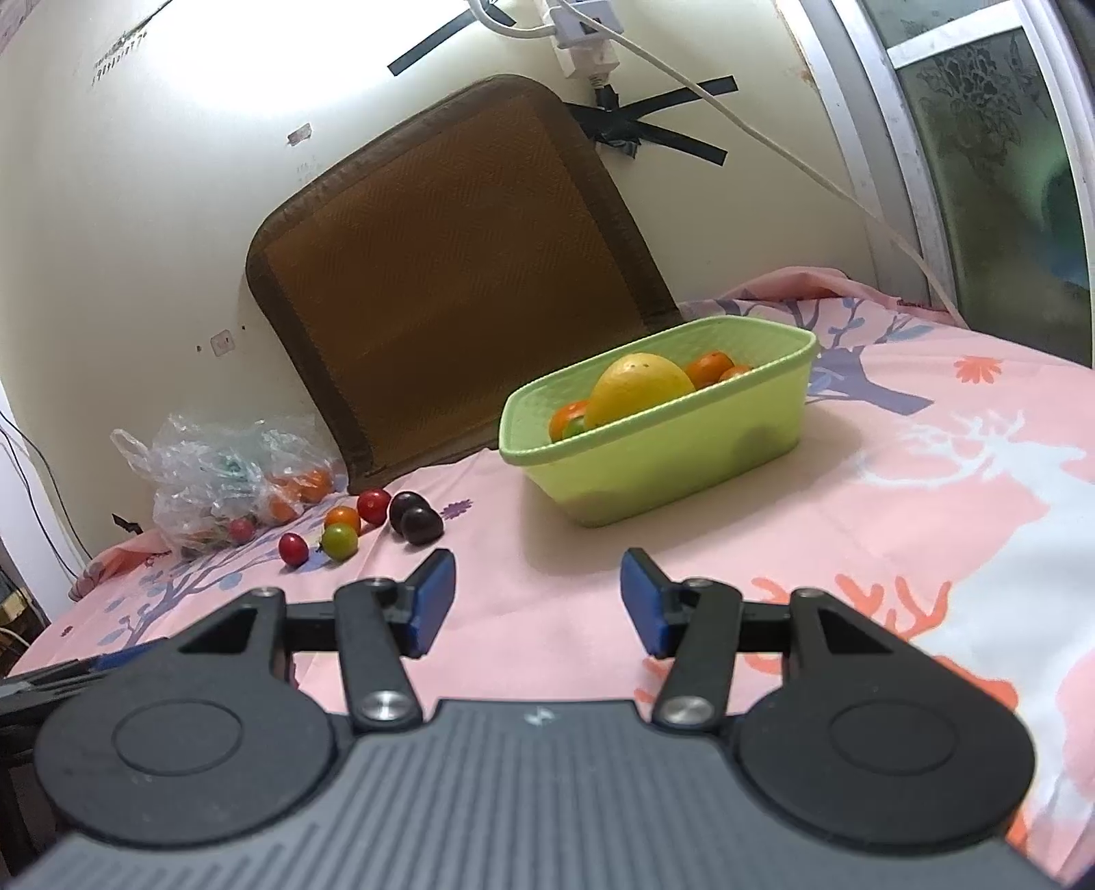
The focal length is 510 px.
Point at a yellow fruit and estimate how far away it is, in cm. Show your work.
Position in the image: (640, 381)
Edge pixels: (588, 400), (678, 366)
Size in pixels = √((678 - 588)² + (400 - 366)²) = 96 px
Physical size ≈ 5.1 cm
Distance = focal length × physical size / size in pixels = 510 × 5.1 / 96 = 27.1 cm
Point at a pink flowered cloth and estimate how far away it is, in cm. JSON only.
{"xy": [933, 496], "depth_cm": 16.2}
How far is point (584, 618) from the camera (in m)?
0.196
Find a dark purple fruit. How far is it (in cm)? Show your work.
Position in the image: (423, 526)
Edge pixels: (401, 526), (443, 526)
Size in pixels = 443 - 401 = 42 px
Physical size ≈ 2.7 cm
Distance = focal length × physical size / size in pixels = 510 × 2.7 / 42 = 32.8 cm
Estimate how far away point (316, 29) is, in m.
0.410
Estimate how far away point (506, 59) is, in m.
0.427
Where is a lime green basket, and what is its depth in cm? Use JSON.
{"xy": [633, 465], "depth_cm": 23.4}
